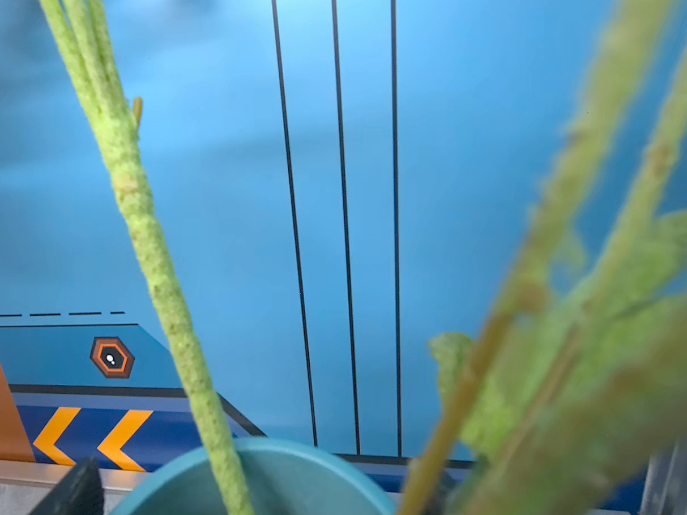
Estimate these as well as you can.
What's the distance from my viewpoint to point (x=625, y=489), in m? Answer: About 0.352m from the camera.
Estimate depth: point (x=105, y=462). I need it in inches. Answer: 14.4in or so.
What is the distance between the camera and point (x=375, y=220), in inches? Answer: It's 11.3in away.
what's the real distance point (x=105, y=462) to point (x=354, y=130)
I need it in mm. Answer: Around 401mm.
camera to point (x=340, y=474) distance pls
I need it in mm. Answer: 97mm from the camera.
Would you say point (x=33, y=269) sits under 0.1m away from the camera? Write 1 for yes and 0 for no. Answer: 0
